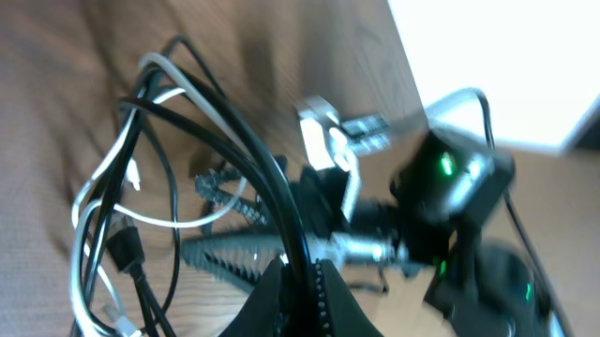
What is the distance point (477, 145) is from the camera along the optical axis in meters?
0.22

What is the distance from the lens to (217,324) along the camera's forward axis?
0.34 m

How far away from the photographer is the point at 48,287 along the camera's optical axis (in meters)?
0.19

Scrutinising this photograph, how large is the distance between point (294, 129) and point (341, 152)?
187mm

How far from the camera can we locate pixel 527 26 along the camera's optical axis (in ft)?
1.62

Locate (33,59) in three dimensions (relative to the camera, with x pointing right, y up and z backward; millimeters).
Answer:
(-144, 59, -161)

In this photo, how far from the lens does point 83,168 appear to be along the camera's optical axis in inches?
7.61

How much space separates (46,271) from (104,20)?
0.526ft

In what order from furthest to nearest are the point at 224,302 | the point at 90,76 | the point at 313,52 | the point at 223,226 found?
the point at 313,52
the point at 224,302
the point at 223,226
the point at 90,76

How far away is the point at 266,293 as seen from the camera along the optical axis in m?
0.07

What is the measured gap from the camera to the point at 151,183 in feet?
0.77

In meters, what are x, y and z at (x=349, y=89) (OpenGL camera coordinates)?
(0.073, 0.124, -0.475)

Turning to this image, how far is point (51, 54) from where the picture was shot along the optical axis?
6.55 inches

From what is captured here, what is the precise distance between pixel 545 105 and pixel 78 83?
856 millimetres

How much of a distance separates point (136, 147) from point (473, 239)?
0.26 m

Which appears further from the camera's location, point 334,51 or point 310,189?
point 334,51

